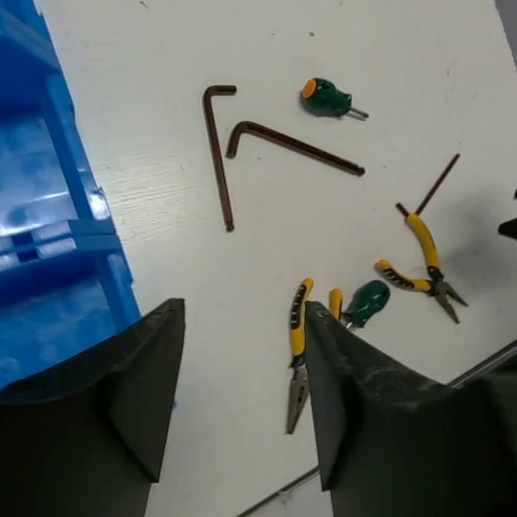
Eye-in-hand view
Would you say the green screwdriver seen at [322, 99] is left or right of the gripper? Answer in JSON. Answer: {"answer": "right"}
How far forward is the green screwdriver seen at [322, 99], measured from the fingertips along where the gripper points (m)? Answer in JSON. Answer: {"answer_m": 0.374}
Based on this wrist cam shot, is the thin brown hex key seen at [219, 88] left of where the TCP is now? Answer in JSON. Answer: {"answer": true}
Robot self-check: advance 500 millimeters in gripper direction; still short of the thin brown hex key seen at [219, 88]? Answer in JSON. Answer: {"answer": false}
